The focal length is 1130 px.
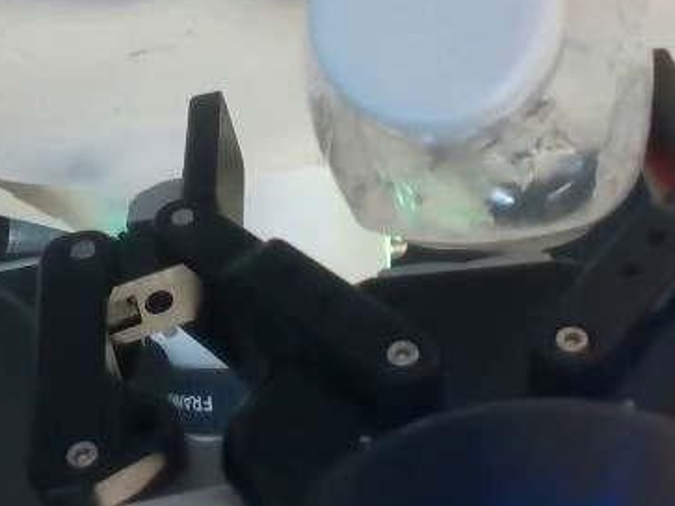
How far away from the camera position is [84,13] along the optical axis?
0.897ft

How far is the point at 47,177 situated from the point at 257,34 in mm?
286

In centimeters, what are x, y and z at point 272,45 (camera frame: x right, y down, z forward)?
(-2.0, -6.2, 33.9)

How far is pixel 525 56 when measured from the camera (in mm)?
142

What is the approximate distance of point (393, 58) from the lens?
145 millimetres

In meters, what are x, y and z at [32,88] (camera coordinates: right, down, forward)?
(-0.102, -0.055, 0.376)

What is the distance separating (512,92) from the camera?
14.3 centimetres

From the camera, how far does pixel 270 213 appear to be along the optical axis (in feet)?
1.90

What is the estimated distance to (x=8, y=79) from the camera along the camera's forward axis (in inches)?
13.83

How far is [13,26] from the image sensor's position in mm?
279

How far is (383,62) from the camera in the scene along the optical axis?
145 mm

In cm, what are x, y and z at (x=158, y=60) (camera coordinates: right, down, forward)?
(-5.5, -5.9, 34.5)

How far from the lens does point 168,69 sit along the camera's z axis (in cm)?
36.6
